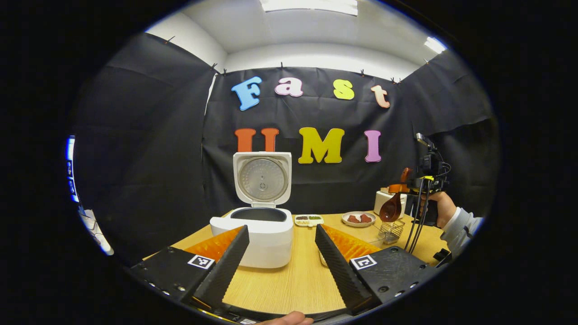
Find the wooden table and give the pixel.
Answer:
(298, 280)

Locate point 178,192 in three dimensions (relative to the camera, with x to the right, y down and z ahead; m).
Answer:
(-0.721, 0.202, 0.733)

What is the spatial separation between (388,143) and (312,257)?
1.097 metres

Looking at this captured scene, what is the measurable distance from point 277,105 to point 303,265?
3.565ft

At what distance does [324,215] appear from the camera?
827 millimetres

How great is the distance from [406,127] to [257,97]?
1333mm

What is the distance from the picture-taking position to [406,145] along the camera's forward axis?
942 mm

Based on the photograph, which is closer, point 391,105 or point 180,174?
point 180,174

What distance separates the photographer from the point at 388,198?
61.1 centimetres

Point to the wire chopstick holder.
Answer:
[391,231]

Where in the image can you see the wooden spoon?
(392,207)

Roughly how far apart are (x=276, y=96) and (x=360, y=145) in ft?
2.525

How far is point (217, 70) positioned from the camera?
0.955 metres

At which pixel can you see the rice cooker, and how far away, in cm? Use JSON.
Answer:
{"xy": [263, 225], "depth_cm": 32.3}

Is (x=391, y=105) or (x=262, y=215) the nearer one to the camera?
(x=262, y=215)

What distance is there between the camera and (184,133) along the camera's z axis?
770mm

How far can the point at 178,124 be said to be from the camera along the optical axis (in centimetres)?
71.3

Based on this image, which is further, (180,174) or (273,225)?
(180,174)

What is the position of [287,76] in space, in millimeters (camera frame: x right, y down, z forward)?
(-7, -845, 995)

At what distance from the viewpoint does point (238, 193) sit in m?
0.557

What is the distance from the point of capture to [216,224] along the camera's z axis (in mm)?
297
